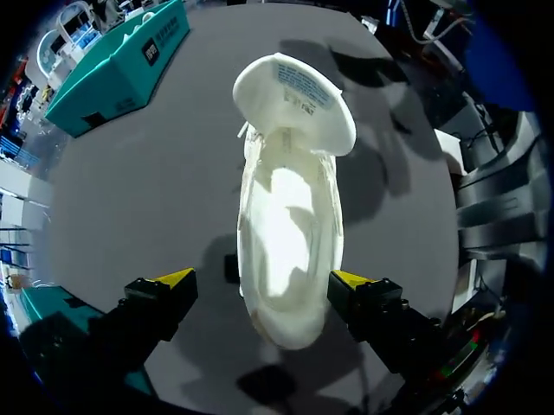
The surface at (x=162, y=86) appears at a camera distance of 0.27 m.
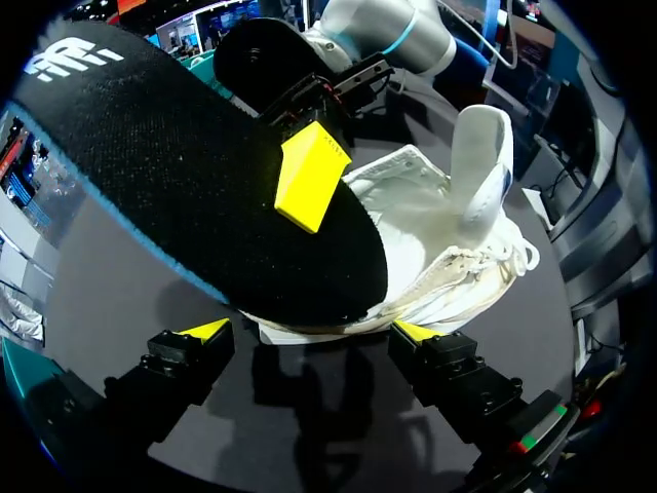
The surface at (x=390, y=152) appears at a camera distance of 0.30 m.
